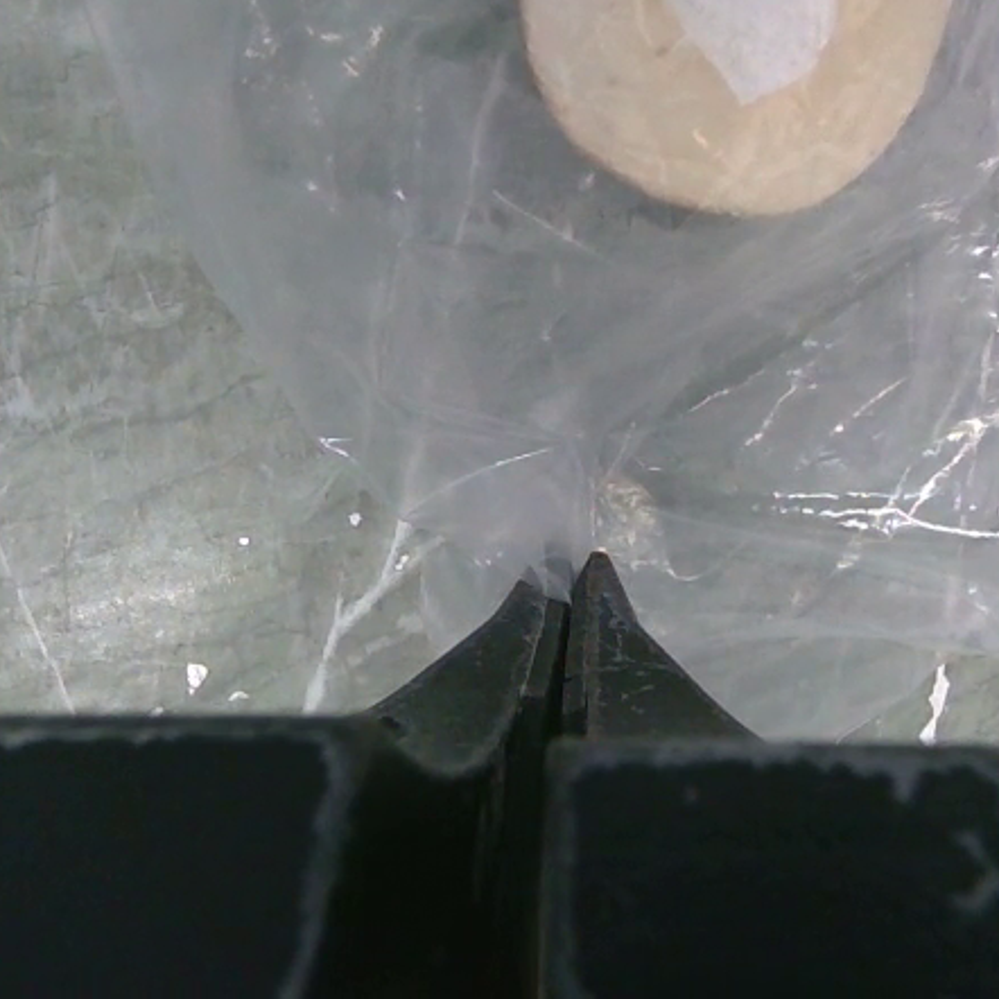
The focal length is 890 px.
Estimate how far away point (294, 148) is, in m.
0.16
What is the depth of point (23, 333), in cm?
16.1
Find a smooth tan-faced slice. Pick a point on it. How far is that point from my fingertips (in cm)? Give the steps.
Where the fingertips would meet: pixel (622, 574), depth ≈ 14.9 cm
Smooth tan-faced slice: pixel (735, 59), depth ≈ 14.8 cm
Ahead = object depth - fingertip depth = 14.8 - 14.9 = -0.1 cm
Right of the fingertips ≈ 1.9 cm
Down from the fingertips ≈ -8.7 cm
Total distance = sqrt(ahead^2 + right^2 + down^2) = sqrt((-0.1)^2 + 1.9^2 + (-8.7)^2) = 8.9 cm
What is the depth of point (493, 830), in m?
0.06
